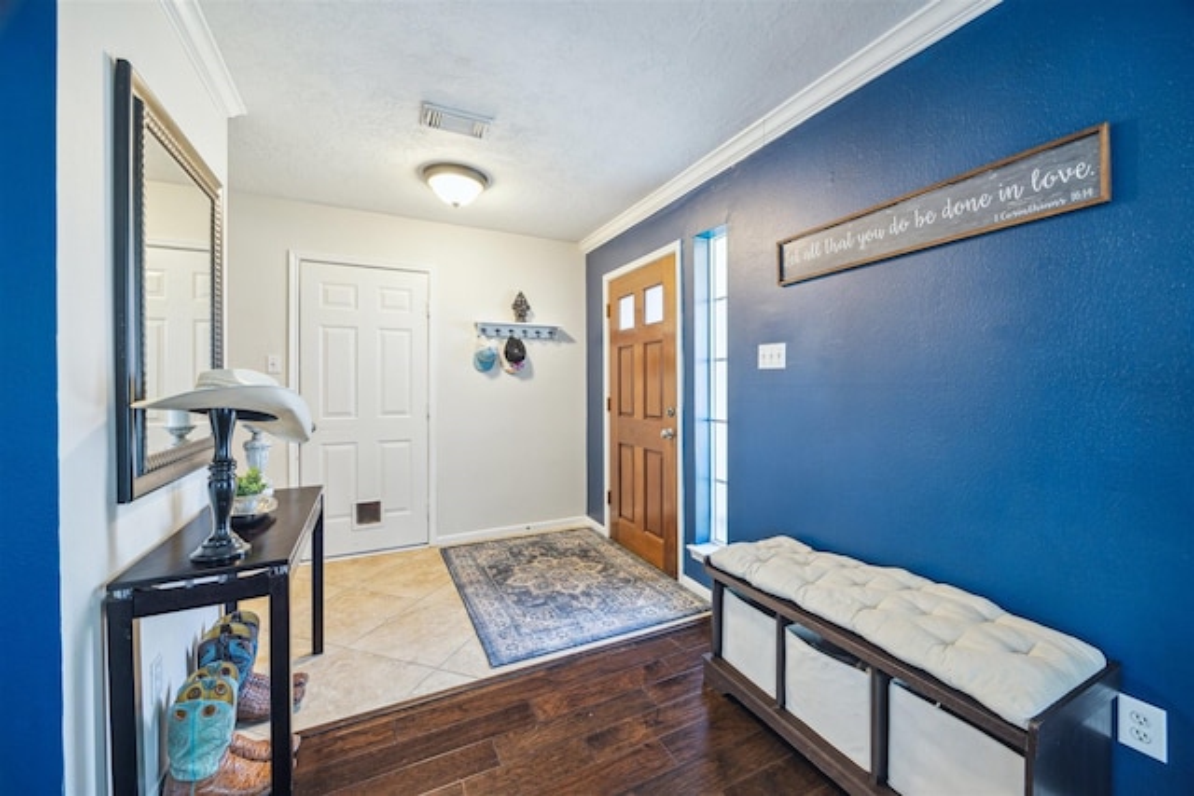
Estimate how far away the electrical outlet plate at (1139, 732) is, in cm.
116.5
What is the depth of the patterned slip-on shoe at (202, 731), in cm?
120.3
